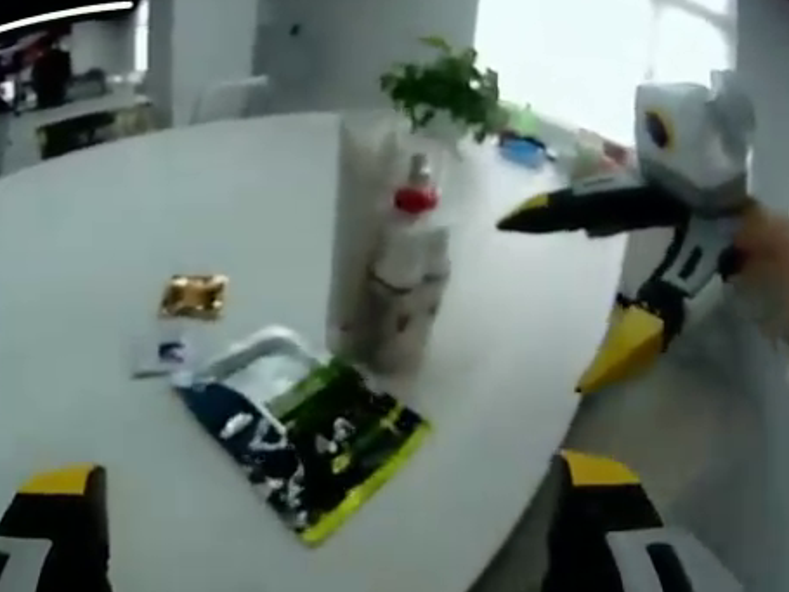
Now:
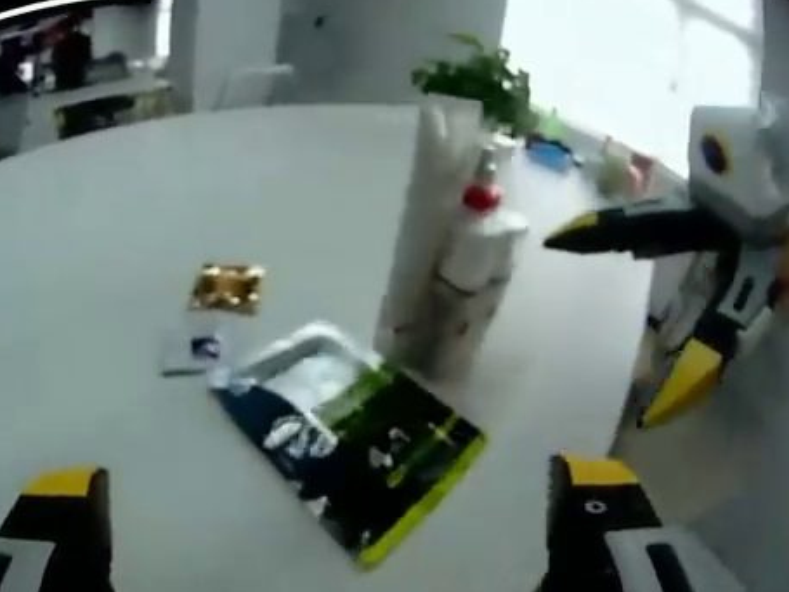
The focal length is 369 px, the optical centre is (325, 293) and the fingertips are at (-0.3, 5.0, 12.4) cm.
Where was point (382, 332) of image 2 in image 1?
[330, 331]
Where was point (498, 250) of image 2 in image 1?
[431, 248]
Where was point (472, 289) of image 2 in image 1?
[407, 286]
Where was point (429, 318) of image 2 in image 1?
[368, 316]
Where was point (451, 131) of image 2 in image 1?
[375, 140]
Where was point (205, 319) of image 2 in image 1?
[172, 326]
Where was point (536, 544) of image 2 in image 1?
[485, 527]
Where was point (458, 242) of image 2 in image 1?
[390, 243]
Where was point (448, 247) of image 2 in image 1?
[380, 249]
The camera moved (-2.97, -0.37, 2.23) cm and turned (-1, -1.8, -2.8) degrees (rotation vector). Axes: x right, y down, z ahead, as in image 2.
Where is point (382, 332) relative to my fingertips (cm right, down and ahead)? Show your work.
Match in image 1: (330, 331)
Lens distortion: small
Corrected for the turn = (330, 331) rotated by (1, 1.8, 2.8) degrees = (340, 325)
Disparity in x = 340 - 382 = -42 px
Pixels from centre = 340 - 325 = 15 px
Depth = (focal length × move right - pixels from centre × move ahead) / disparity = (369 × (-2.97) - 15 × 2.23) / (-42) = (-1095.93 - 33.45) / (-42) = -1129.38 / (-42) = 26.9 cm
Right of the camera = (x - centre x) × depth / focal length = (382 - 325) × 26.9 / 369 = 4.2 cm
Down from the camera = (y - centre y) × depth / focal length = (332 - 293) × 26.9 / 369 = 2.8 cm
Offset = (right, down, depth) - fingertips = (4.2, 2.8, 26.9) - (-0.3, 5.0, 12.4) = (4.5, -2.2, 14.5) cm
Would the fingertips close on that exact spot? no
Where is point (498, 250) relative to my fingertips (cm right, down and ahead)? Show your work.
Match in image 1: (431, 248)
Lens distortion: too large to triangulate
Estimated depth ≈ 21.3 cm
Right of the camera ≈ 10.9 cm
Down from the camera ≈ -2.7 cm
Offset = (right, down, depth) - fingertips = (10.9, -2.7, 21.3) - (-0.3, 5.0, 12.4) = (11.2, -7.7, 8.9) cm
Would the fingertips close on that exact spot? no
